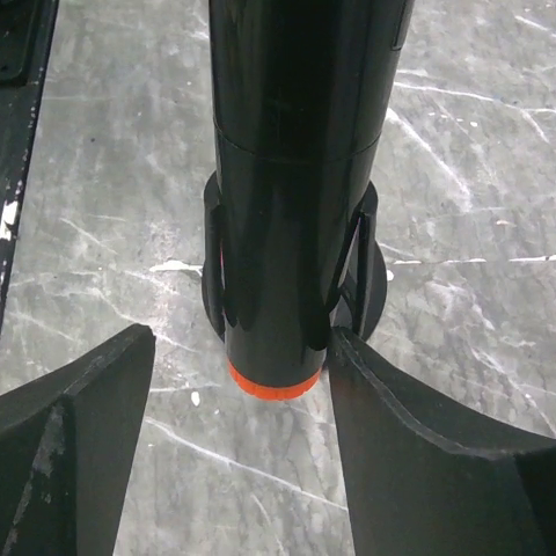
> How far is the orange end cap from the end of the gripper fingers? Tell me briefly.
The distance from the fingertips to the orange end cap is 1.3 inches.
